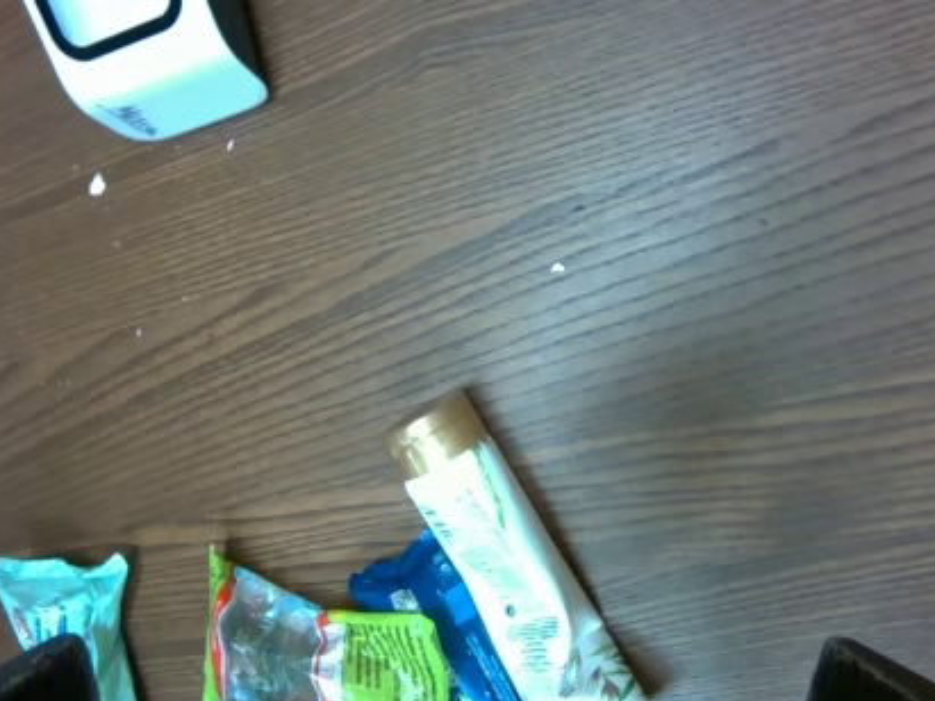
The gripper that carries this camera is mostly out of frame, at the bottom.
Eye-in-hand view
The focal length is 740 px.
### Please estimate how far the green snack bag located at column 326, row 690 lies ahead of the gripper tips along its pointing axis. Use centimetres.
21.4

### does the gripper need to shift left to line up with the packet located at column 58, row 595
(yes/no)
yes

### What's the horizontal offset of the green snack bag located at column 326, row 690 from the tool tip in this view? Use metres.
left by 0.064

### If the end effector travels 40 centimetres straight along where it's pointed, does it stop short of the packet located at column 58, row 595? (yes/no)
no

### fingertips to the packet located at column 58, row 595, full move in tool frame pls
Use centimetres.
left by 23.2; down by 21.0; forward by 27.3

